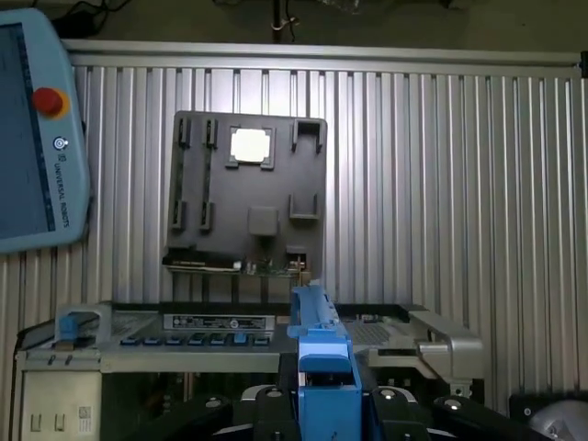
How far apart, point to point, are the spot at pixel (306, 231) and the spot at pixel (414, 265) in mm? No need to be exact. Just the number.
156
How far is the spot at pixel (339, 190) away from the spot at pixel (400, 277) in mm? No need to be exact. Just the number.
145
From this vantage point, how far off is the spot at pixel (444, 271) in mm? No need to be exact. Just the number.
497
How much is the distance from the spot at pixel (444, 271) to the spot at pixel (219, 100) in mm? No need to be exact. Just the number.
388
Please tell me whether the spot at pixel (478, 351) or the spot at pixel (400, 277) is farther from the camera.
spot at pixel (400, 277)
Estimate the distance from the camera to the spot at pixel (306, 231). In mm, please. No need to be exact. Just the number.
483
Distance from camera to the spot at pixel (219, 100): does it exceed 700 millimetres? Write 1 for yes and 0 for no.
0
